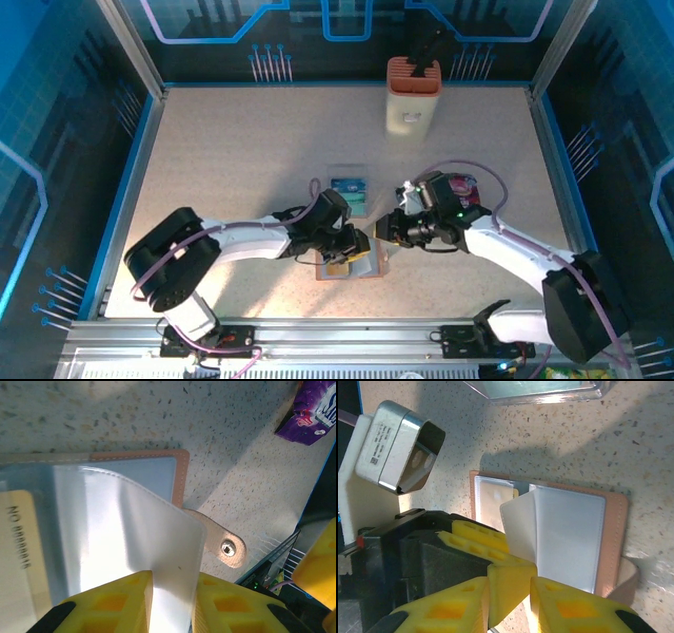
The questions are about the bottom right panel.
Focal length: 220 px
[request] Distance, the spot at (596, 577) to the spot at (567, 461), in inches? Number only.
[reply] 3
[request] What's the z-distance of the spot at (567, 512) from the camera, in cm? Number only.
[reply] 15
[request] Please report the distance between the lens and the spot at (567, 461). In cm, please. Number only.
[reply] 16
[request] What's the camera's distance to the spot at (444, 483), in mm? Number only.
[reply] 296
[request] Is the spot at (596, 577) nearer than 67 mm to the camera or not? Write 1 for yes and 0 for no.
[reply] 0
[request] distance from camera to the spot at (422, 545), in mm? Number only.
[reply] 110
